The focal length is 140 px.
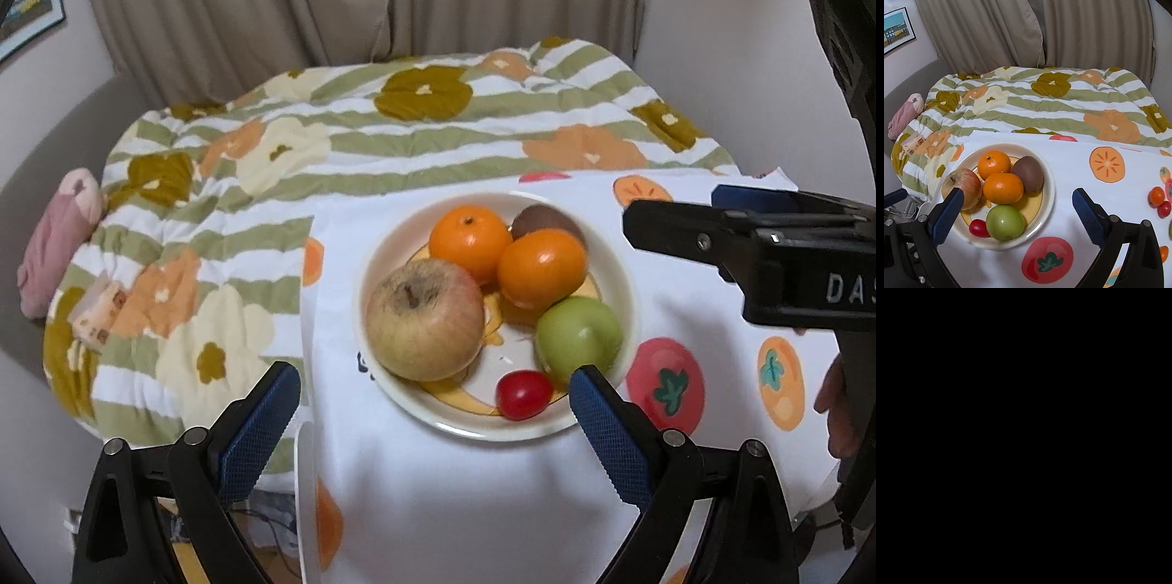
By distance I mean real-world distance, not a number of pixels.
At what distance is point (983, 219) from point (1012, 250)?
0.243ft

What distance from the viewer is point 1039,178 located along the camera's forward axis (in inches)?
8.15

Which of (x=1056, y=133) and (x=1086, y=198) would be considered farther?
(x=1056, y=133)

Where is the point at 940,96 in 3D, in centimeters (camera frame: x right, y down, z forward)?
(-69.7, -39.9, 88.6)

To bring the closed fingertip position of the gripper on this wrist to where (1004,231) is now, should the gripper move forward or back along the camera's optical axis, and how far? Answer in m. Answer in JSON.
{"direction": "forward", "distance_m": 0.020}

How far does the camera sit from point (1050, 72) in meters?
0.834

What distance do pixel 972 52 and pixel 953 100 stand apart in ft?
2.135

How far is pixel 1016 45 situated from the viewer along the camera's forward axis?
908 millimetres

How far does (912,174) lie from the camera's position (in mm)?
524

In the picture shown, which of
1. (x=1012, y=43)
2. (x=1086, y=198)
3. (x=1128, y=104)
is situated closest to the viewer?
(x=1086, y=198)

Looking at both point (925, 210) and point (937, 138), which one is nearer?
point (925, 210)

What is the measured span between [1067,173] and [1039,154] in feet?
0.213

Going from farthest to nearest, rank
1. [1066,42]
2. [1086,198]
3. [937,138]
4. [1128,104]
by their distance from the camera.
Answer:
1. [1066,42]
2. [937,138]
3. [1128,104]
4. [1086,198]

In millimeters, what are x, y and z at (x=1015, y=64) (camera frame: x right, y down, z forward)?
(-101, -749, 1120)

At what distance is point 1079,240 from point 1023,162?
6.26 inches

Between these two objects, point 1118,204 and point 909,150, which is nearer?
point 1118,204

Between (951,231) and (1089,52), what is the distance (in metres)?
1.356

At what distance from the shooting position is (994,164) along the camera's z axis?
0.216 m

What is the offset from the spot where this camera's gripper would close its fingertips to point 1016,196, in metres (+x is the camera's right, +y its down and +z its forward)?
(-0.006, 0.027, 0.046)

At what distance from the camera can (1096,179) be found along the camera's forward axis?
0.222 m

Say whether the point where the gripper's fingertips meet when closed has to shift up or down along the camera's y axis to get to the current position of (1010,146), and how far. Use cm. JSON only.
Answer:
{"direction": "up", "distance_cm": 3.9}

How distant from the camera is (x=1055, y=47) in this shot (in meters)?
0.916

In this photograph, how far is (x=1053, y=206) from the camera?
0.205 meters

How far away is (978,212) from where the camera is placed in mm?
206

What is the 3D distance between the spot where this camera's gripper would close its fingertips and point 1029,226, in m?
0.093

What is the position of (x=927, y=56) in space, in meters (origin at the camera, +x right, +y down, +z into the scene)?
(-1.042, -0.981, 0.934)

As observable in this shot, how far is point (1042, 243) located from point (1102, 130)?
1.642 ft
